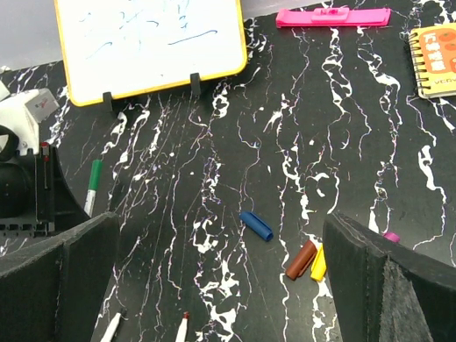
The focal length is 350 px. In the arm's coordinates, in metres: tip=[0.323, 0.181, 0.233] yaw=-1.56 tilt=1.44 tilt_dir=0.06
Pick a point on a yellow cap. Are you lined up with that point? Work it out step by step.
Yellow cap: at (317, 271)
Spot straight below the gripper: (307, 310)
Gap right in the picture ≈ 0.015 m
Gap up in the picture ≈ 0.032 m
Picture right, in the arm's axes = (cos(yaw), sin(yaw)) = (cos(-1.56), sin(-1.56)) = (0.011, -1.000)
Picture up, in the arm's axes = (-sin(yaw), cos(yaw)) = (1.000, 0.011)
Move = gap right · picture right + gap up · picture up = 0.015 · (0.011, -1.000) + 0.032 · (1.000, 0.011) = (0.032, -0.015) m
Goal = tip + move = (0.323, 0.181) + (0.032, -0.015) = (0.355, 0.166) m
Length of the move = √(0.032² + (-0.015)²) = 0.035 m
Lined up (within 0.02 m)? 0.035 ≥ 0.02, so no
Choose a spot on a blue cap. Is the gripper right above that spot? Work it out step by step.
Blue cap: at (249, 218)
Spot straight below the gripper: (307, 310)
Gap right in the picture ≈ -0.050 m
Gap up in the picture ≈ 0.097 m
Picture right, in the arm's axes = (cos(yaw), sin(yaw)) = (cos(-1.56), sin(-1.56)) = (0.011, -1.000)
Picture up, in the arm's axes = (-sin(yaw), cos(yaw)) = (1.000, 0.011)
Move = gap right · picture right + gap up · picture up = -0.050 · (0.011, -1.000) + 0.097 · (1.000, 0.011) = (0.096, 0.051) m
Goal = tip + move = (0.323, 0.181) + (0.096, 0.051) = (0.419, 0.232) m
Length of the move = √(0.096² + 0.051²) = 0.109 m
Lined up (within 0.02 m)? 0.109 ≥ 0.02, so no
